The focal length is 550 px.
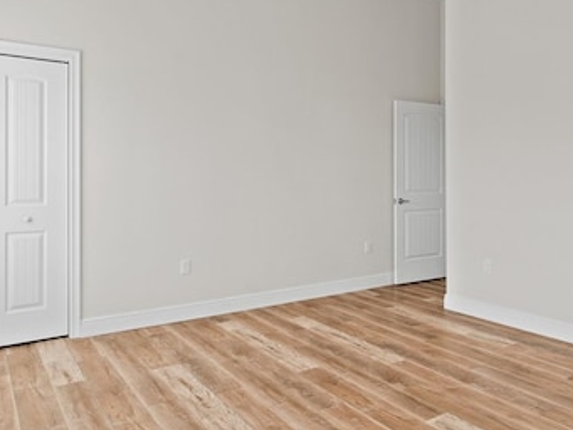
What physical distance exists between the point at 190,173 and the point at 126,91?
0.84 m

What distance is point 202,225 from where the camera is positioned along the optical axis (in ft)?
15.7

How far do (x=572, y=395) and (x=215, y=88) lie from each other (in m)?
3.51

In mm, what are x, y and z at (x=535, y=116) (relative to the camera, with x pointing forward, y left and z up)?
(4063, -1887, 747)

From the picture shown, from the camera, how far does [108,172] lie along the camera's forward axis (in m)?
4.33

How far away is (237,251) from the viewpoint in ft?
16.4

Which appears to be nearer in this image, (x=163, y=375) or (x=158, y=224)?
(x=163, y=375)

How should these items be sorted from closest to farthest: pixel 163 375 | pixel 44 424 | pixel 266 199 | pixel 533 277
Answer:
pixel 44 424, pixel 163 375, pixel 533 277, pixel 266 199

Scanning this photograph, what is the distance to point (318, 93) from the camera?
5.38m

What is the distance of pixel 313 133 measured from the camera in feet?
17.6

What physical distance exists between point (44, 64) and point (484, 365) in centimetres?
369

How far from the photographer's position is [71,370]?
358 cm

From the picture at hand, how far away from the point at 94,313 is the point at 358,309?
2193 mm

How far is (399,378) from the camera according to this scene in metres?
3.27

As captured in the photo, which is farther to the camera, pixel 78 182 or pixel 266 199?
pixel 266 199

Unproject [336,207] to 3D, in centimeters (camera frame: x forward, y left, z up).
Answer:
(554, -51, 8)

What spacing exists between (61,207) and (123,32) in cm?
143

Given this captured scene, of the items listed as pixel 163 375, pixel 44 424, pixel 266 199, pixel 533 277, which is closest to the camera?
pixel 44 424

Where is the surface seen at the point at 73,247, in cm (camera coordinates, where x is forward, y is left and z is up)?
(422, 159, -24)

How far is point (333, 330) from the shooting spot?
431 cm

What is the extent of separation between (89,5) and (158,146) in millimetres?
1176

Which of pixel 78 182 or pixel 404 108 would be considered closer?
pixel 78 182

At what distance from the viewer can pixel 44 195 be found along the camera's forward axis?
13.5 ft
